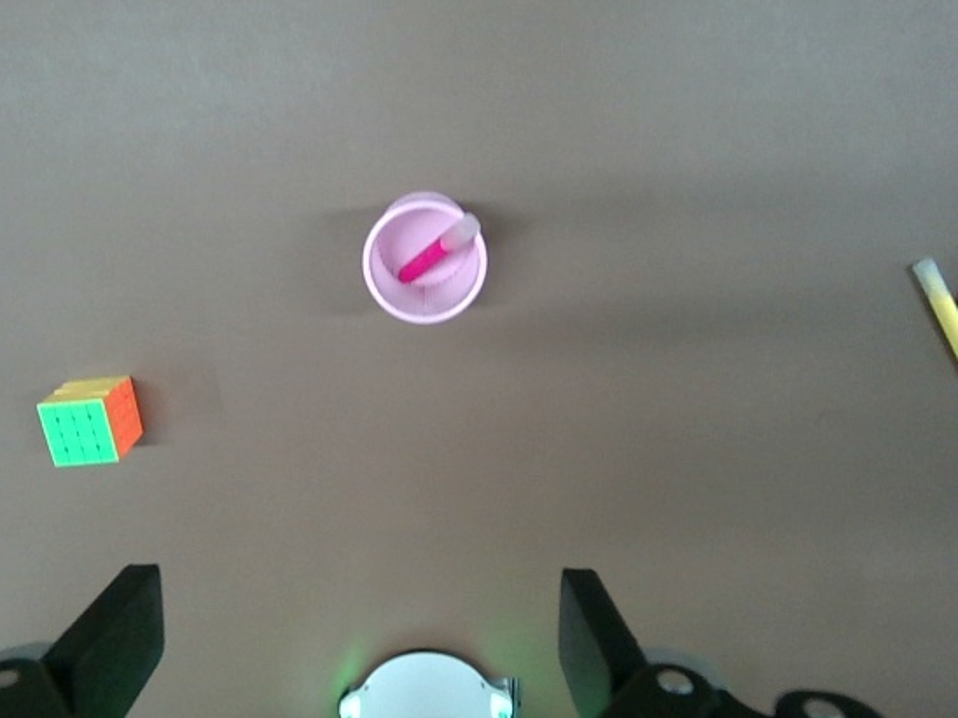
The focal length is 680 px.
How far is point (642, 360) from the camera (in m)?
0.614
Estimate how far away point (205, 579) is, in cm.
70.1
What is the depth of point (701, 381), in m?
0.620
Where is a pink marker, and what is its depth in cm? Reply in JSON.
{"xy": [462, 233], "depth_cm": 48.2}
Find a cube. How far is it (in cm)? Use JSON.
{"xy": [90, 418], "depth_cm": 57.9}
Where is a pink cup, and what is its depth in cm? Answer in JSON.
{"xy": [446, 282], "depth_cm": 57.5}
